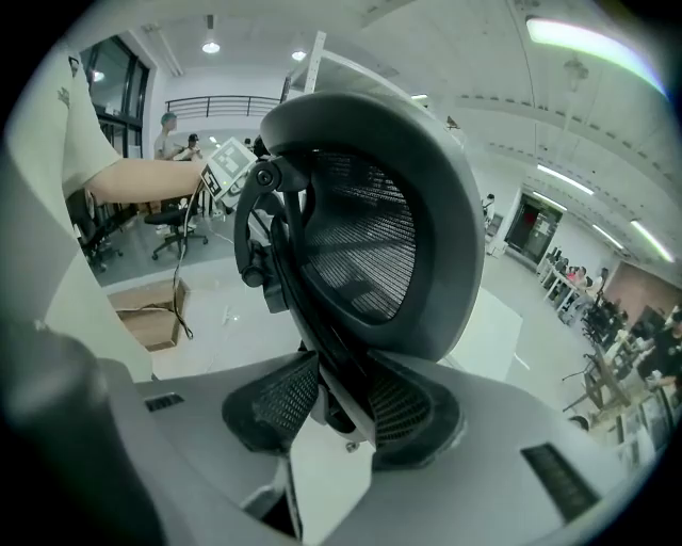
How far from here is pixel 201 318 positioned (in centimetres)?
113.3

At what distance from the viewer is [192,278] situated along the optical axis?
4.487 feet

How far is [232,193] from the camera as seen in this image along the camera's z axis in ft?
0.756

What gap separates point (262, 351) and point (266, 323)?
253mm

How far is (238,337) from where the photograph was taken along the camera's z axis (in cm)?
106.7

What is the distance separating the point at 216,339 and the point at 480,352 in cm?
158.3

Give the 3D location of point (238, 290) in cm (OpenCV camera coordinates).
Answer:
(-106.1, 18.1, 147.6)

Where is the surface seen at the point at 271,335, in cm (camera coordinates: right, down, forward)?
(-54.6, 48.2, 113.9)

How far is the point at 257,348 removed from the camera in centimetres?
103.1

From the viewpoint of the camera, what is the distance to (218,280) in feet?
4.994

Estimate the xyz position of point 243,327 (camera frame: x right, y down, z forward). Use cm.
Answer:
(-79.3, 44.3, 114.3)

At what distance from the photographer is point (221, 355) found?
0.930m

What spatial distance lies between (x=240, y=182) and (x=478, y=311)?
954 millimetres

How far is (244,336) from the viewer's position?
1084 mm

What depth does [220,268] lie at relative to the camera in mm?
1527

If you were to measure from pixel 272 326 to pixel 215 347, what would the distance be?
473 millimetres
